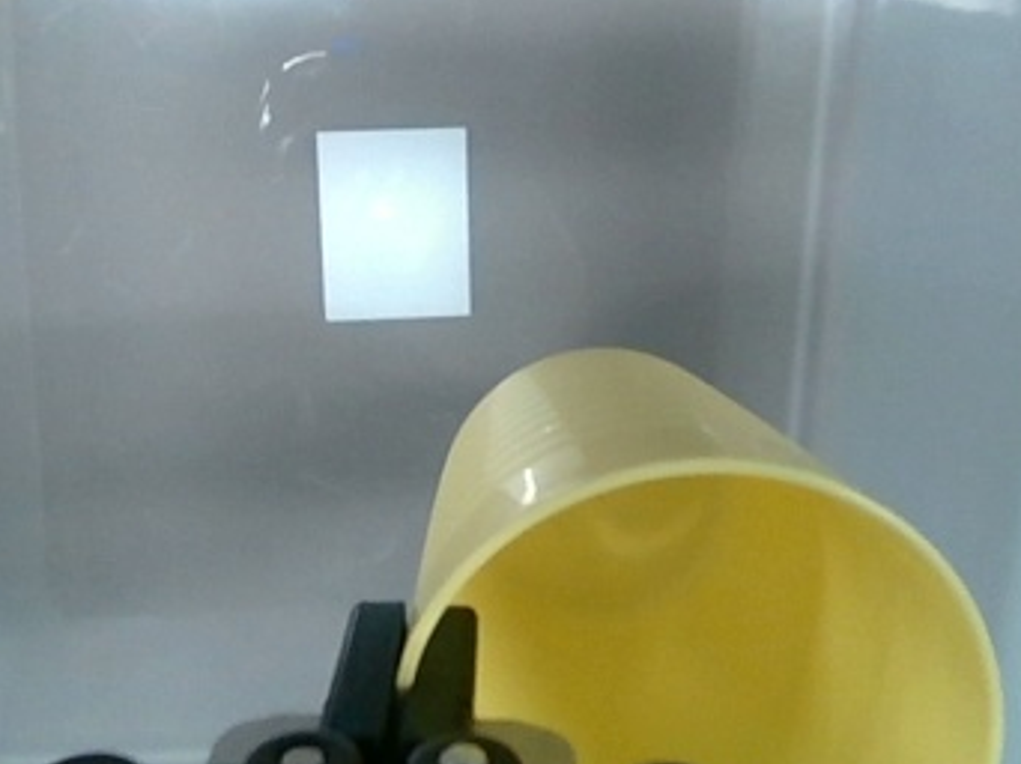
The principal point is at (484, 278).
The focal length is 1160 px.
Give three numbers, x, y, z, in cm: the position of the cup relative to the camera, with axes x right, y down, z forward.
(4.3, 6.5, 21.7)
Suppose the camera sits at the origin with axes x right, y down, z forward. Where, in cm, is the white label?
(-2.1, -1.4, 27.9)
